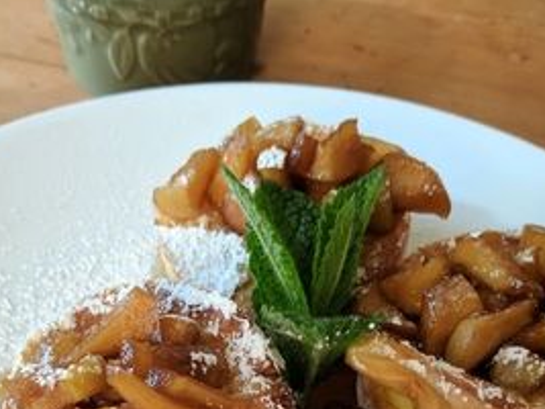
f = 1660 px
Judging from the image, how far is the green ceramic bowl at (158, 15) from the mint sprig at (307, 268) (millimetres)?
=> roughly 127 millimetres
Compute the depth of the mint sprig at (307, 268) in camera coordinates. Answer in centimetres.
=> I'd say 45.4 centimetres.
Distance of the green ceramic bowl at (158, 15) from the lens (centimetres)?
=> It's about 53.4 centimetres away.
